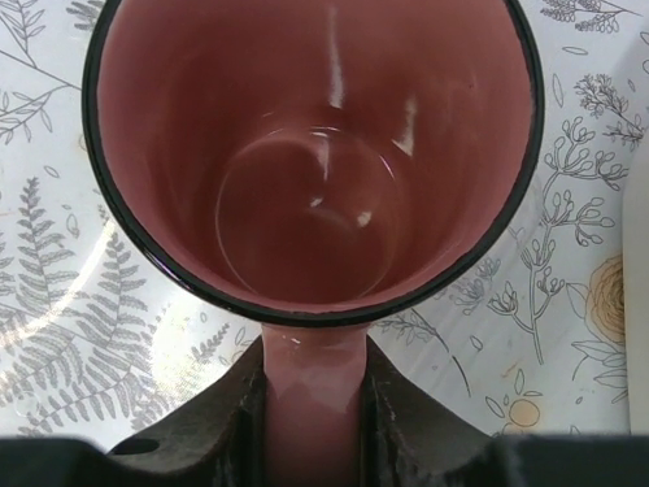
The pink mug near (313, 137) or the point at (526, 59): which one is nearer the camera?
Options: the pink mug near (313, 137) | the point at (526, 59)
the point at (526, 59)
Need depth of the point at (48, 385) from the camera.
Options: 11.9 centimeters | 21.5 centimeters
21.5 centimeters
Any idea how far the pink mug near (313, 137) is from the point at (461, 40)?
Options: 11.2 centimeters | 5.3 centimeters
5.3 centimeters
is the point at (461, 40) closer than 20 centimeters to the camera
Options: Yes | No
Yes
